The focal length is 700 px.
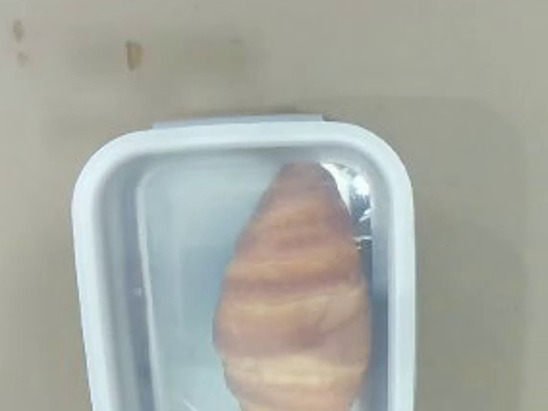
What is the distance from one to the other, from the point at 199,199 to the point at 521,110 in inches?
6.24

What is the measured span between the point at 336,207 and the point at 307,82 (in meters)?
0.065

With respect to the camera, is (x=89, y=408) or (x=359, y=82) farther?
(x=89, y=408)

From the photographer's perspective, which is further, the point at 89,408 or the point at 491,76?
the point at 89,408

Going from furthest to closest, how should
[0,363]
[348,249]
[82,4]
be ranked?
[0,363] > [82,4] > [348,249]

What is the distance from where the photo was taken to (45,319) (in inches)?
13.23

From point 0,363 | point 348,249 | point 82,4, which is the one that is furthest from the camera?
point 0,363

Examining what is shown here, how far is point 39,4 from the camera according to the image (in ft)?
1.038

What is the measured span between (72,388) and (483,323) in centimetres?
21.2

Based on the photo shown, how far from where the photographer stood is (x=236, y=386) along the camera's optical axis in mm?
301

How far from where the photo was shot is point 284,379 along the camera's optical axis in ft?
0.953

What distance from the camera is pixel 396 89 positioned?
0.319m

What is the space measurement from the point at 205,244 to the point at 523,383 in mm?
177

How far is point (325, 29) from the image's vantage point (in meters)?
0.316

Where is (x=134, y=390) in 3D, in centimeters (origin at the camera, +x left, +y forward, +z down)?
(6.6, 31.7, 8.6)

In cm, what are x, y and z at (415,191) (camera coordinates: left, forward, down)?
(-6.6, 32.5, -0.7)

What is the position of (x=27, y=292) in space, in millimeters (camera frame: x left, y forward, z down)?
(124, 335, 41)

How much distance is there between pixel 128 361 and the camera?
315 mm

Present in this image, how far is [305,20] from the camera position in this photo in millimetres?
316

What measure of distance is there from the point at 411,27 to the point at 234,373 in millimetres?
177

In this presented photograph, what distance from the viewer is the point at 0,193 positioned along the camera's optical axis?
32.8 centimetres
